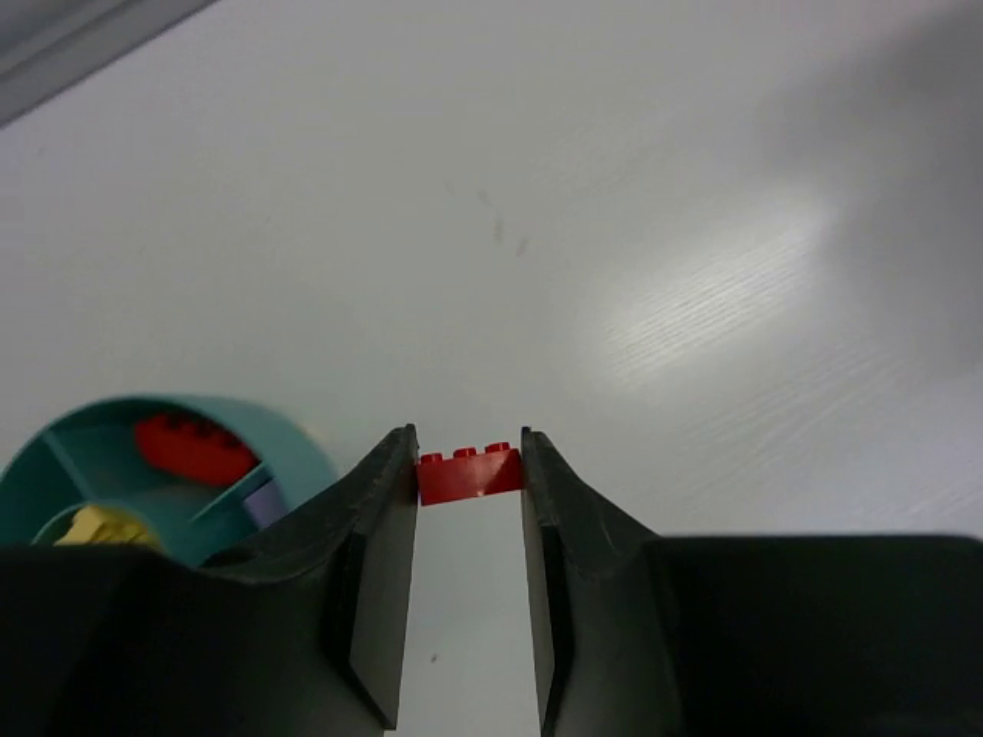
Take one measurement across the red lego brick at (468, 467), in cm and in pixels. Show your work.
Real size ≈ 1.1 cm
Edges: (466, 449), (473, 496)
Size in pixels = √((473 − 466)² + (496 − 449)²) = 48 px
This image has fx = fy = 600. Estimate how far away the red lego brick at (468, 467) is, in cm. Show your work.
Depth = focal length × real size / size in pixels = 600 × 1.1 / 48 = 13.8 cm
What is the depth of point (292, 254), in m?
0.357
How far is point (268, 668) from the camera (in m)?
0.054
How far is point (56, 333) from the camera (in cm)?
36.3
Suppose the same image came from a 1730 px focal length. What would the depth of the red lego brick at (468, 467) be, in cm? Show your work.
Depth = focal length × real size / size in pixels = 1730 × 1.1 / 48 = 39.6 cm
